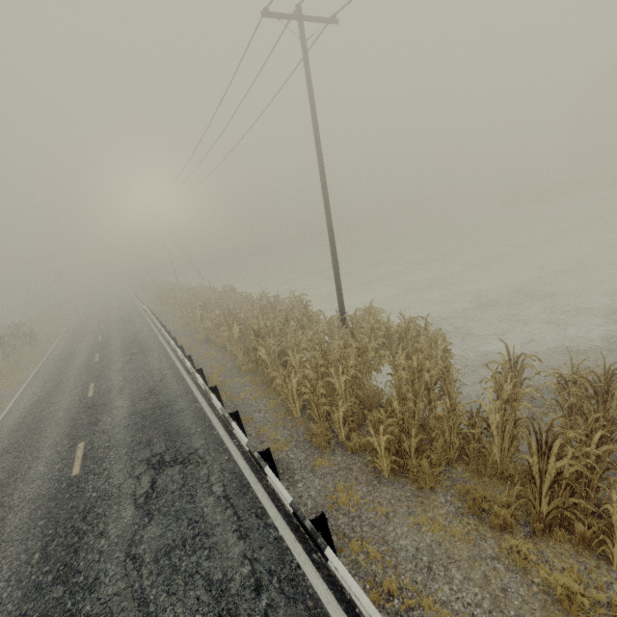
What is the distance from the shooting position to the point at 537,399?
7.67 metres

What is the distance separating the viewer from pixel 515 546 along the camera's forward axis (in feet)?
14.2

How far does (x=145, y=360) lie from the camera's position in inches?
640

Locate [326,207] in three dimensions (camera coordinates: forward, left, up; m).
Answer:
(12.44, -0.72, 4.06)

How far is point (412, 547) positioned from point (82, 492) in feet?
25.1

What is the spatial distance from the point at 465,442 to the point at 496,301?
10683 mm

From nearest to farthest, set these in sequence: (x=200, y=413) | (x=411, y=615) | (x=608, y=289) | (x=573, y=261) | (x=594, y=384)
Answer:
(x=411, y=615)
(x=594, y=384)
(x=200, y=413)
(x=608, y=289)
(x=573, y=261)

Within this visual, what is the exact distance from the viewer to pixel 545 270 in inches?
680

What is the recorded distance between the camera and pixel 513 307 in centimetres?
1334

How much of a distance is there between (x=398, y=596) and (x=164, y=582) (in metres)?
3.69

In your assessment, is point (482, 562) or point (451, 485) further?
point (451, 485)

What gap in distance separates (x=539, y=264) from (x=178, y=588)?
22243 millimetres

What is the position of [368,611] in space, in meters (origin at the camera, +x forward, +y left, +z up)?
(3.45, -0.67, -3.39)

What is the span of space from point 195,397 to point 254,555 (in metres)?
6.78

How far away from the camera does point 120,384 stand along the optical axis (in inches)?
540

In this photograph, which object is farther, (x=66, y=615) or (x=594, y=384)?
(x=594, y=384)

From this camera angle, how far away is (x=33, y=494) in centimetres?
789

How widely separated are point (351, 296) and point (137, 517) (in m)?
17.1

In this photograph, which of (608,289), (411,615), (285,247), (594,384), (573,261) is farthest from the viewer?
(285,247)

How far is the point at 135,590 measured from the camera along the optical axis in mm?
4988

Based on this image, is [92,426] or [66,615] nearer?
[66,615]
